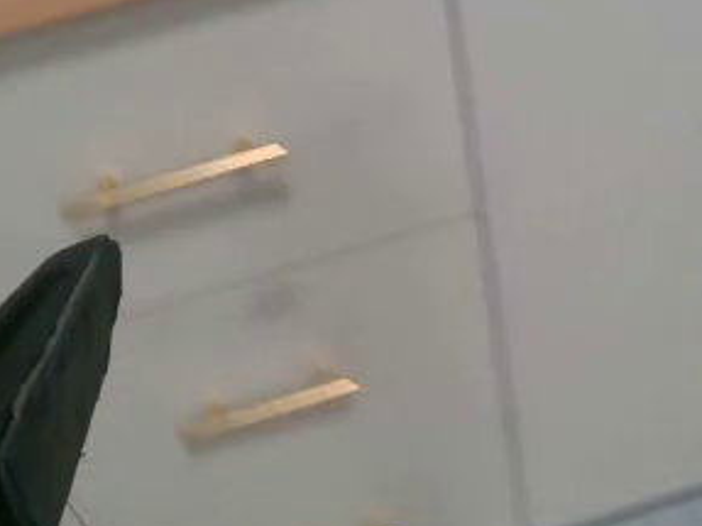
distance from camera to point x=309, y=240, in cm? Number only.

62.0

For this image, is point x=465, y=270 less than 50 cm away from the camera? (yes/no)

no

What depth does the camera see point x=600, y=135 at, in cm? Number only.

62.4

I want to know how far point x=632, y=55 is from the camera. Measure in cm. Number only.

59.0

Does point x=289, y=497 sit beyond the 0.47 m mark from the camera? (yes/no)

yes

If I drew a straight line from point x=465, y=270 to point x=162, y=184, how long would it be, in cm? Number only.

26.4

